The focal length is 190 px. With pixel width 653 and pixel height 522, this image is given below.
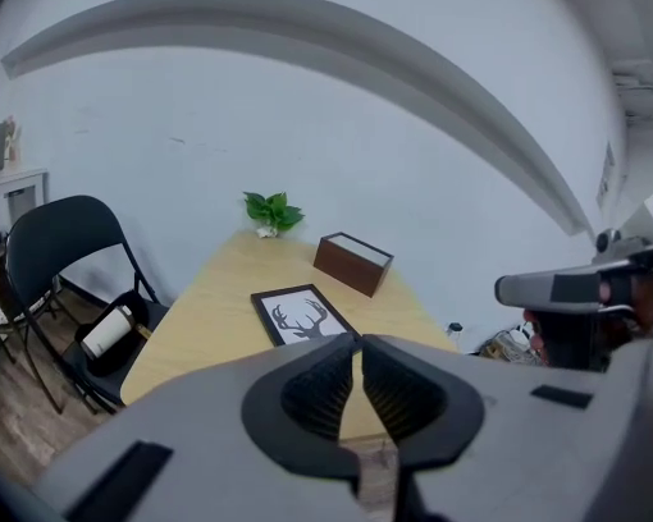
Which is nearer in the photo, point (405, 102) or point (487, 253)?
point (405, 102)

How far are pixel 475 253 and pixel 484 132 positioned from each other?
24.76 inches

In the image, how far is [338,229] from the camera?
2.452 ft

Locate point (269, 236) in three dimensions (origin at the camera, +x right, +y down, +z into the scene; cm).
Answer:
(-20.8, -8.8, 69.7)

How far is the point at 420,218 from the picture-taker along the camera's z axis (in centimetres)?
74.8

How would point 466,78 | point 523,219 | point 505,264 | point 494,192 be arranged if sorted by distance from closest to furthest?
point 466,78
point 494,192
point 523,219
point 505,264

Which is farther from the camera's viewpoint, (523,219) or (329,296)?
(523,219)

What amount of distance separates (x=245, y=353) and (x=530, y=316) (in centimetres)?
37.5

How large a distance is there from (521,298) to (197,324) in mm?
440

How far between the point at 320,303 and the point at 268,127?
1.941 feet

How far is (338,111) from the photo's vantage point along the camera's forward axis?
0.551m

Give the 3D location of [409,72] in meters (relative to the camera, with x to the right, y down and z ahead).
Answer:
(0.282, -0.697, 0.475)

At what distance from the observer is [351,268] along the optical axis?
54.1 cm

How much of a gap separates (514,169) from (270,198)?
1184 millimetres

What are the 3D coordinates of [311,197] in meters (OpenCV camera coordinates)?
(-0.057, -0.230, 0.685)

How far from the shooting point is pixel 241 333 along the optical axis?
330 millimetres

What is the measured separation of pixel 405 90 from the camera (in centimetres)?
51.1

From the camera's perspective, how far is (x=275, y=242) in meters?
0.691

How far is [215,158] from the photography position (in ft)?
1.956

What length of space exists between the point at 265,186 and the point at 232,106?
1.007ft

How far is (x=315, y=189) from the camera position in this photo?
67.3cm

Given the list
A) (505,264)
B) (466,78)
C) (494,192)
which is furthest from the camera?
(505,264)

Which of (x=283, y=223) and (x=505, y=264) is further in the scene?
(x=505, y=264)
